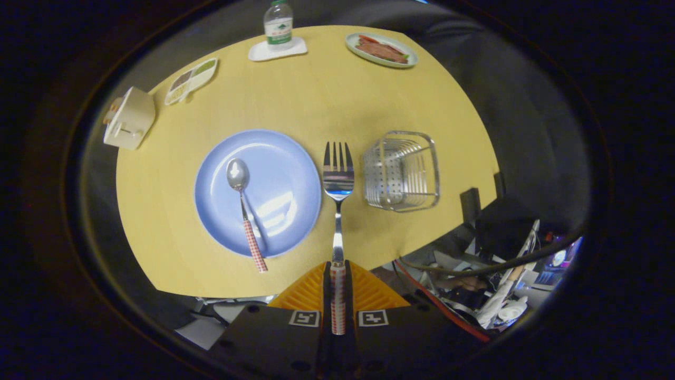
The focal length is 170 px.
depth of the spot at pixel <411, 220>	290 millimetres.
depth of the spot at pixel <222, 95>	226 millimetres.
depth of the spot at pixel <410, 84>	297 millimetres.
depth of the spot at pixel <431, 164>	299 millimetres.
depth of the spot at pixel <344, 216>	268 millimetres.
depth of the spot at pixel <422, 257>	1168 millimetres.
